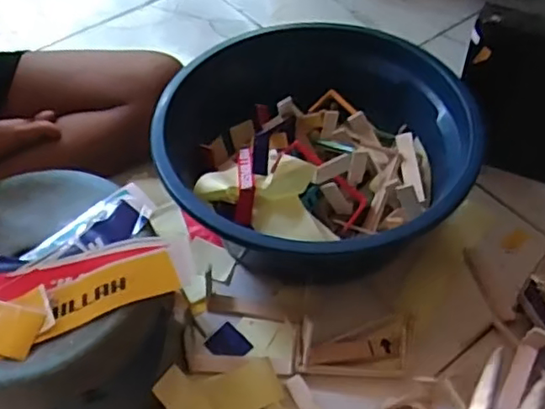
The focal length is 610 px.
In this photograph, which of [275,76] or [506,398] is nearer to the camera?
[506,398]

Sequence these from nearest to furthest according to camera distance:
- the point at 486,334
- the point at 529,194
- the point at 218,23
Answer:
the point at 486,334 < the point at 529,194 < the point at 218,23

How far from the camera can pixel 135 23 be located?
1.04 m

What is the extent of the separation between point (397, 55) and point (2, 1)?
0.74m

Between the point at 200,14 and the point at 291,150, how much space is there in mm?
436

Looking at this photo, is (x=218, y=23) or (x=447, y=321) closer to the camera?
(x=447, y=321)

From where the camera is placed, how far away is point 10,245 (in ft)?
1.85

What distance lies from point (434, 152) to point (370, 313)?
206 millimetres

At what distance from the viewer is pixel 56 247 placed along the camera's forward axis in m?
0.56

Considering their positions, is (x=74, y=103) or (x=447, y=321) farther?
(x=74, y=103)

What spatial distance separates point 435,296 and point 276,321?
7.08 inches

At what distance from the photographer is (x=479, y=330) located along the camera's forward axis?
2.177 feet

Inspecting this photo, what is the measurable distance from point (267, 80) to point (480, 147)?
0.938 ft

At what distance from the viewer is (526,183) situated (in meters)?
0.75

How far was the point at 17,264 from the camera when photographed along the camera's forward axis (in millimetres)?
546

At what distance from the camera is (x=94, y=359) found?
20.33 inches

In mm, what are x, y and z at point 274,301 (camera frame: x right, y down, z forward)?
(2, 110, 692)

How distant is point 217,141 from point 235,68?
99mm

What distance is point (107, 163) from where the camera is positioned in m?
0.78

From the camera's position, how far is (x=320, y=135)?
0.81 meters

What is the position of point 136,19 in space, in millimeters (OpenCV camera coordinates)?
(-233, -316, 1048)

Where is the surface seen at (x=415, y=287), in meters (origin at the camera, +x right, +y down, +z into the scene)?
(0.162, 0.093, 0.693)

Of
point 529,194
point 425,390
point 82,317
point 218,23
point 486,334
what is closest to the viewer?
point 82,317
